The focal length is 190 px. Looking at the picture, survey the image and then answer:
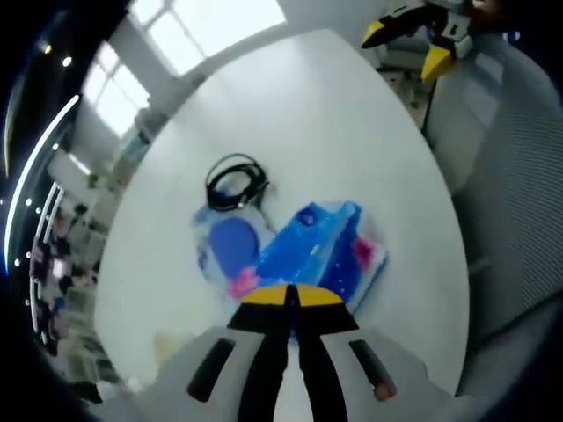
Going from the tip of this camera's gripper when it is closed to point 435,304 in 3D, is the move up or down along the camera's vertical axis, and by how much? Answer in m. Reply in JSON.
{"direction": "down", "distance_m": 0.051}

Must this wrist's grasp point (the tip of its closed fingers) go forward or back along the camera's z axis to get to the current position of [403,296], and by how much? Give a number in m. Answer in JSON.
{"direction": "forward", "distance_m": 0.026}

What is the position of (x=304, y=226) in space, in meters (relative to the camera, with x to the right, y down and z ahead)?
(0.013, 0.017, 0.164)

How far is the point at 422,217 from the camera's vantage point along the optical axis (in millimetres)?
180

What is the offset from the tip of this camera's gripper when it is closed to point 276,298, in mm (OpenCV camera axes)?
(-4, -3, -35)

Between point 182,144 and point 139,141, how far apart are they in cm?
227.5

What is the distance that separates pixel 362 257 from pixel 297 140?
0.244 metres

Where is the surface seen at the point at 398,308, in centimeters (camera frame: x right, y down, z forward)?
(11.1, 10.3, 14.7)

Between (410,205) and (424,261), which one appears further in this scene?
(410,205)

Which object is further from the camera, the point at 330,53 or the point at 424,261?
the point at 330,53

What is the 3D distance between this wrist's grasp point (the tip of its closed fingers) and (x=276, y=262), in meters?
0.023

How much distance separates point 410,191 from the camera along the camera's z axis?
20.2 cm

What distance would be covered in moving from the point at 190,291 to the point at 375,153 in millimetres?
361

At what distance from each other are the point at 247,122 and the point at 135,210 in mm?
503

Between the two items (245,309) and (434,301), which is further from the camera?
(434,301)

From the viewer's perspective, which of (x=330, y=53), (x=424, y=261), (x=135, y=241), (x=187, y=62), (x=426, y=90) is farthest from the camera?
(x=187, y=62)

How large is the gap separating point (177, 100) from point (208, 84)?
29.2 cm

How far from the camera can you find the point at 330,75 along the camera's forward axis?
433mm

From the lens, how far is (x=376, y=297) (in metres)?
0.162

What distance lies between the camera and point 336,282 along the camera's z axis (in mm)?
136

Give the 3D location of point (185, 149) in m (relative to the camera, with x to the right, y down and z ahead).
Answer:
(-0.347, -0.190, 0.531)

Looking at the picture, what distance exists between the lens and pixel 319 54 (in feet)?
1.913

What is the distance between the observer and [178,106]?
1095 millimetres

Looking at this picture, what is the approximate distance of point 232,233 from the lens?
0.852 ft

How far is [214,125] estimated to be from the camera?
1.730 feet

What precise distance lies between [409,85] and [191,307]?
2.076 meters

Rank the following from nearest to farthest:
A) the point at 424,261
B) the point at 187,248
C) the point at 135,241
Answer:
the point at 424,261, the point at 187,248, the point at 135,241
